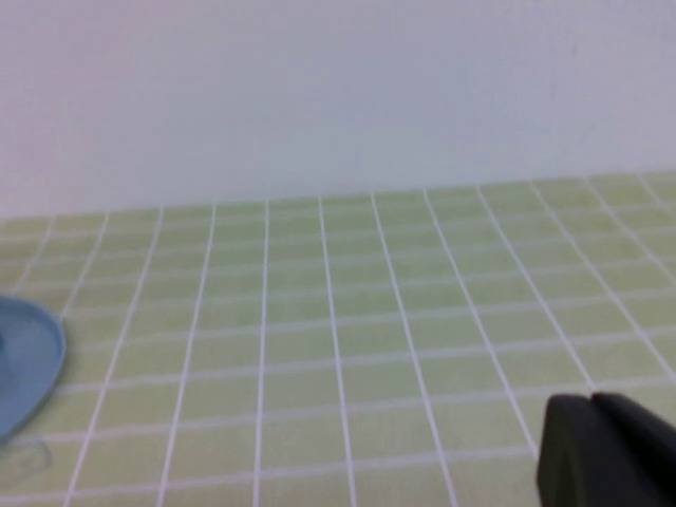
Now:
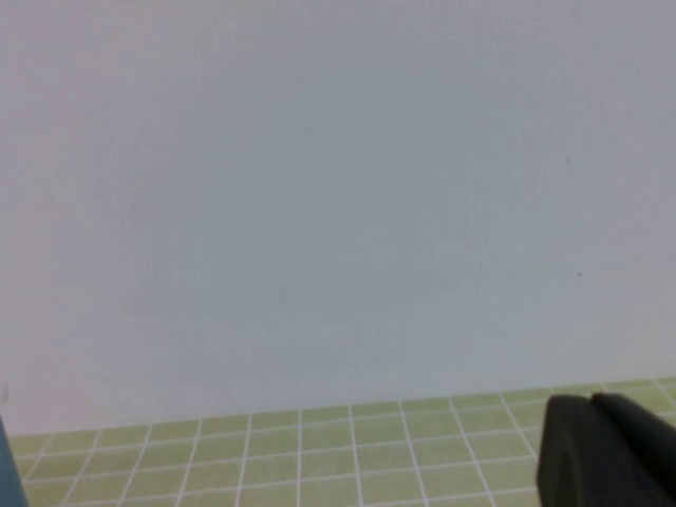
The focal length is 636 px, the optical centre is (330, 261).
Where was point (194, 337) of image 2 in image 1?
[149, 119]
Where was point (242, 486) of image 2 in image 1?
[206, 271]
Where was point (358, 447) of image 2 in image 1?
[327, 237]
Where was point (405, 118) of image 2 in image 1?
out of view
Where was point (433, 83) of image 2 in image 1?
out of view
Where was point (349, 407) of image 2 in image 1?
[318, 200]
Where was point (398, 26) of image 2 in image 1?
out of view
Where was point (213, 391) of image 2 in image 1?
[174, 180]
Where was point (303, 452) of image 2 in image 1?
[270, 241]
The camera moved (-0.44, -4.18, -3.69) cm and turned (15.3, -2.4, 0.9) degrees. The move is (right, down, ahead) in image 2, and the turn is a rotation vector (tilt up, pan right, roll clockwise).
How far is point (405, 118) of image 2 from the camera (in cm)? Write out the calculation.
Match in image 1: out of view, so can't triangulate
Depth ≈ 55.0 cm
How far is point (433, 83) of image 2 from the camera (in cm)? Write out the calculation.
Match in image 1: out of view, so can't triangulate
Depth ≈ 54.1 cm
